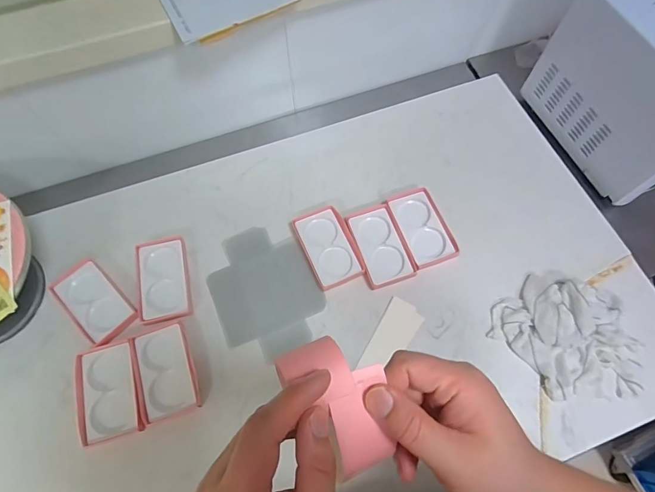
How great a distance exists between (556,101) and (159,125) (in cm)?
78.7

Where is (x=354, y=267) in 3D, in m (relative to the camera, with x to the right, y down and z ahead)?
(0.048, 0.038, 0.692)

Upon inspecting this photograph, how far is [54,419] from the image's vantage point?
59.2 centimetres

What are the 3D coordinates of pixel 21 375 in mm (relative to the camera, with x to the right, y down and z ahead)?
(-482, 204, 620)

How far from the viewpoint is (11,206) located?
1.972ft

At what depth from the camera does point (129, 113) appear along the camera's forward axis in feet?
2.43

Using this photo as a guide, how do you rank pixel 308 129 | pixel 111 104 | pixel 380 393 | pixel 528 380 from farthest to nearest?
pixel 308 129
pixel 111 104
pixel 528 380
pixel 380 393

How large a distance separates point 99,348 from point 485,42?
98.6 cm

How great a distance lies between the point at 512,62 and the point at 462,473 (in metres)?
0.94

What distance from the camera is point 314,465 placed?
21.5 centimetres

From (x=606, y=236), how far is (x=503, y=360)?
30.8 cm

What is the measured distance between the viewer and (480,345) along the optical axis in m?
0.65

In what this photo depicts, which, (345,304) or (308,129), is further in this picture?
(308,129)

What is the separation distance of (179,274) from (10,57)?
0.40 m

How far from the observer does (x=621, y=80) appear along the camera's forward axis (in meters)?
0.64

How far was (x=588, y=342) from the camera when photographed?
632 millimetres

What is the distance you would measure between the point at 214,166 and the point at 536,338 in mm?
663

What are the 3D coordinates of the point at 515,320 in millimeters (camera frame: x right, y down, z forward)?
(314, 125, 653)

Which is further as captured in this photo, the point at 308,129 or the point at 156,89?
the point at 308,129

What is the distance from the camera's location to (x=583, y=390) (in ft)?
2.03

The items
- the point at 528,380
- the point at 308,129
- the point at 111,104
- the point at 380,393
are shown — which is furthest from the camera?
the point at 308,129

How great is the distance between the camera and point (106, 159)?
0.76m

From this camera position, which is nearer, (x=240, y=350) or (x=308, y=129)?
(x=240, y=350)
